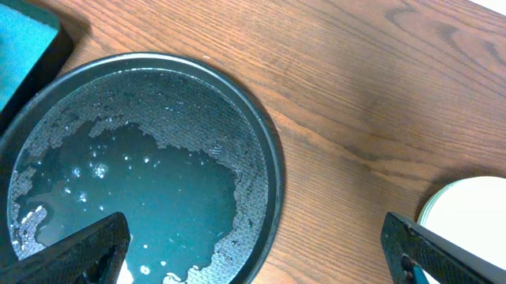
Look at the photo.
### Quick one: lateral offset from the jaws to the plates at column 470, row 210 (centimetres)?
30.0 to the right

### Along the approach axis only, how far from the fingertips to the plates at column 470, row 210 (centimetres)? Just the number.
20.9

